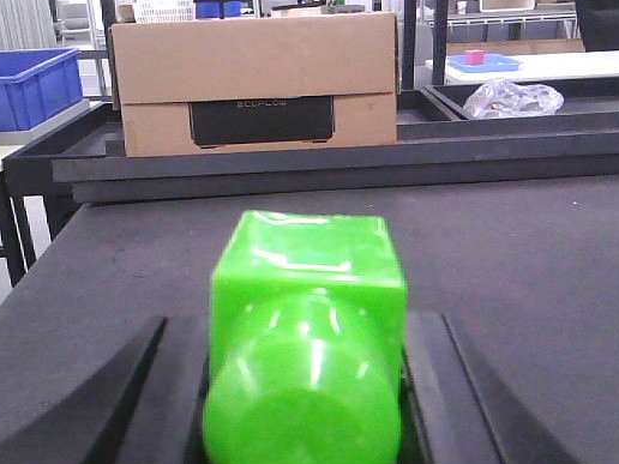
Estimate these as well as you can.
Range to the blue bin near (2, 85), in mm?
1398 millimetres
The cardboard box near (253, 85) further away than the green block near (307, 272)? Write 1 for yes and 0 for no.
1
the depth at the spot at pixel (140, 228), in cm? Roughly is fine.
89 centimetres
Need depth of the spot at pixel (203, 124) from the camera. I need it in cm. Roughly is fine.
95 centimetres
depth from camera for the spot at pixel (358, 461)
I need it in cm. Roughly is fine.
8 centimetres
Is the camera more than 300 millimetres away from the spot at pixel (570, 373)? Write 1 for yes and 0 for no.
1
